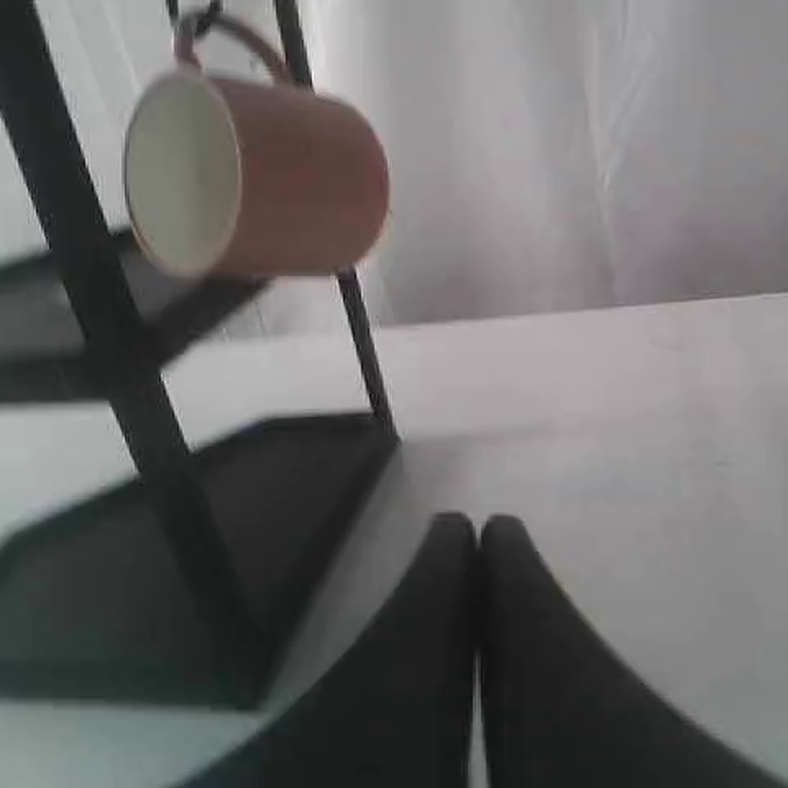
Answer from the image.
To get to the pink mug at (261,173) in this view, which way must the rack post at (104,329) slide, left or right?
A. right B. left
A
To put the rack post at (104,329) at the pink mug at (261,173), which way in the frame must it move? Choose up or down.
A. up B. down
A
